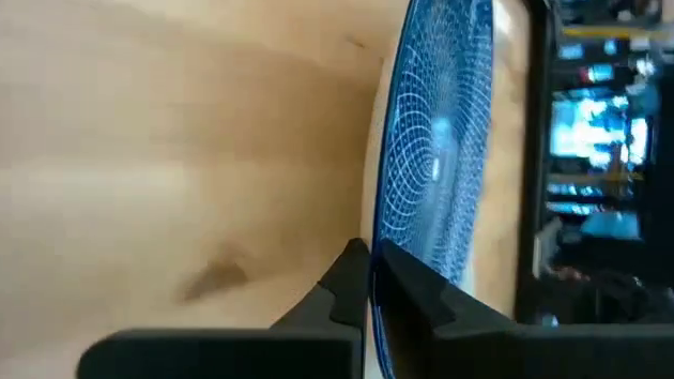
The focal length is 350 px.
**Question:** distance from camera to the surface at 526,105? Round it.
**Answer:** 0.48 m

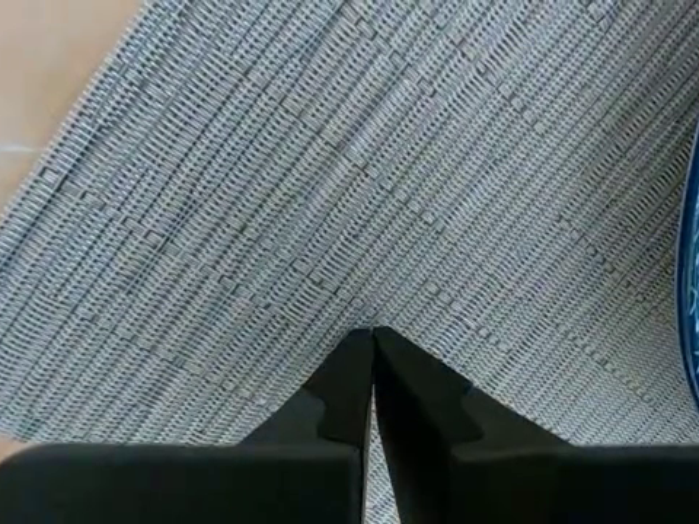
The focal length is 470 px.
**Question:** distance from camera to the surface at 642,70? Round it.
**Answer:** 0.11 m

